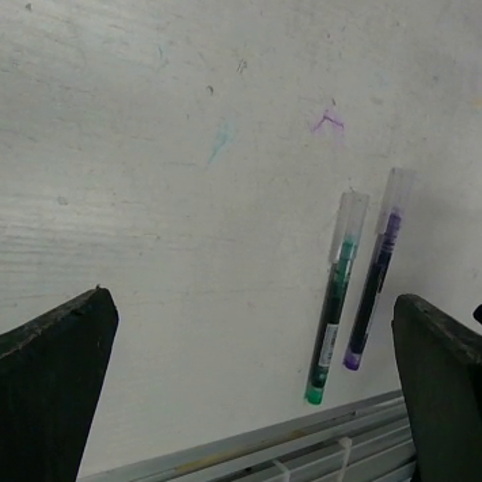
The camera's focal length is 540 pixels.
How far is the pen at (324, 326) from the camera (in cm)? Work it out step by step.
Actual size ≈ 13.9 cm
Edges: (307, 401), (356, 194)
Size in pixels = √((356 − 307)² + (401 − 194)²) = 213 px
Depth = focal length × actual size ÷ size in pixels = 540 × 13.9 ÷ 213 = 35.2 cm
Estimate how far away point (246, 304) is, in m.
0.289
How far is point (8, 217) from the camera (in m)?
0.193
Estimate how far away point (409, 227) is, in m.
0.376
